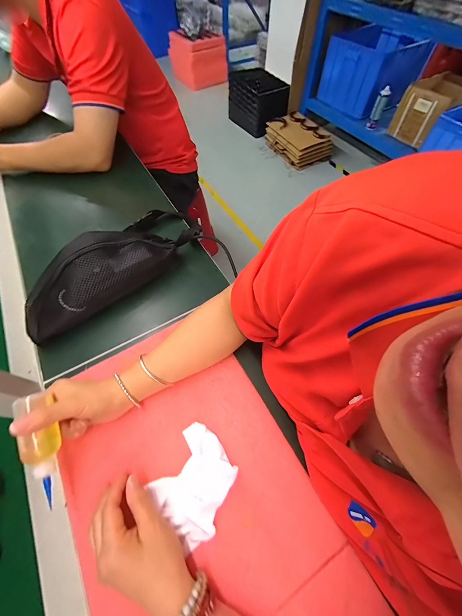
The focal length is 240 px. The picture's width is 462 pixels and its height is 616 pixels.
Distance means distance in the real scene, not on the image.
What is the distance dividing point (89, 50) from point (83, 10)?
59mm

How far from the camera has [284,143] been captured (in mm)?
1819

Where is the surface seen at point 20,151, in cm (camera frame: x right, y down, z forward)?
(-50.5, -37.7, 57.8)

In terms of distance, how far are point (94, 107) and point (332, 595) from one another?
924mm

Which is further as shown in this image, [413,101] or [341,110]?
[341,110]

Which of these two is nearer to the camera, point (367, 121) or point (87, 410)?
point (87, 410)

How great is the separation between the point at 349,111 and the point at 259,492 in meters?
2.306

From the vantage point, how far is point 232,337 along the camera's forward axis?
36.9 cm

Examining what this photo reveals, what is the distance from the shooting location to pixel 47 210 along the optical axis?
0.579 m

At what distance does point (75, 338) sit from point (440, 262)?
1.542 feet

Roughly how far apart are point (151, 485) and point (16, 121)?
3.417ft

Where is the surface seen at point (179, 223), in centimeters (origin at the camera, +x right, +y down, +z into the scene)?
(-11.8, -19.5, 55.3)

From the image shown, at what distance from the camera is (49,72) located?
0.684 metres

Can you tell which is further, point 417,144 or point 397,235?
point 417,144

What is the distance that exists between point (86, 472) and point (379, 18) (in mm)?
2203

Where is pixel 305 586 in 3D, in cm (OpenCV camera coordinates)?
(8.0, 30.0, 25.8)

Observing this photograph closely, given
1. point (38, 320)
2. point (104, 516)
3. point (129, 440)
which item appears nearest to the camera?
point (104, 516)

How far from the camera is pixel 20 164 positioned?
0.596 meters

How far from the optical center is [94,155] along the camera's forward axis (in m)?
0.602

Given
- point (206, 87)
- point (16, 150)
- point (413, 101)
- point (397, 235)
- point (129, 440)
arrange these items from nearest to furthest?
point (397, 235), point (129, 440), point (16, 150), point (413, 101), point (206, 87)

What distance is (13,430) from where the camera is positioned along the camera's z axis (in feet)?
0.776

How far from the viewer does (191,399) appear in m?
0.356

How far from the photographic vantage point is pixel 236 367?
381mm
